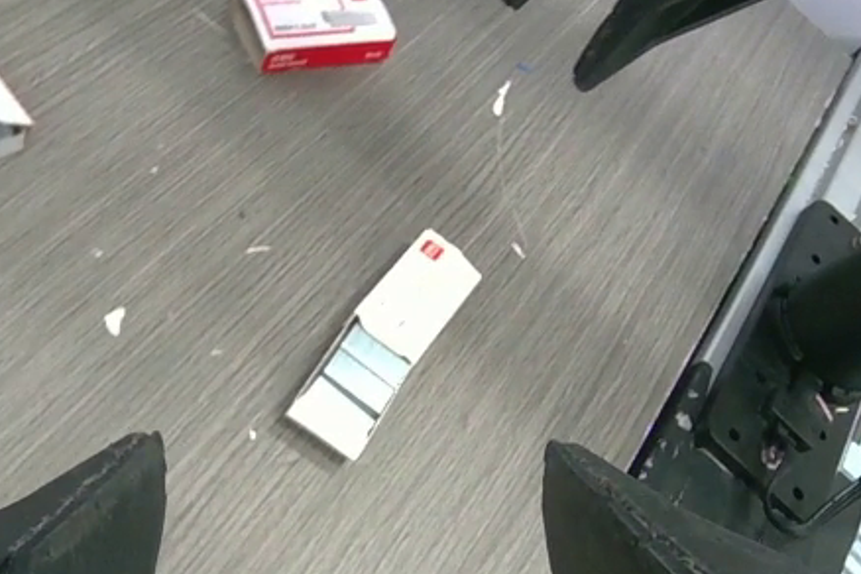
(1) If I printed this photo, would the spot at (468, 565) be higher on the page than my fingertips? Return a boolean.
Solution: false
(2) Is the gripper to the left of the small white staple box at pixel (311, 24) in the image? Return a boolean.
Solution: false
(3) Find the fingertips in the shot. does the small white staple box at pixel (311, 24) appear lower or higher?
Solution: higher
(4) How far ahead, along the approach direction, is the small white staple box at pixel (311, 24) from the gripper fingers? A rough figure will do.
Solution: about 0.27 m
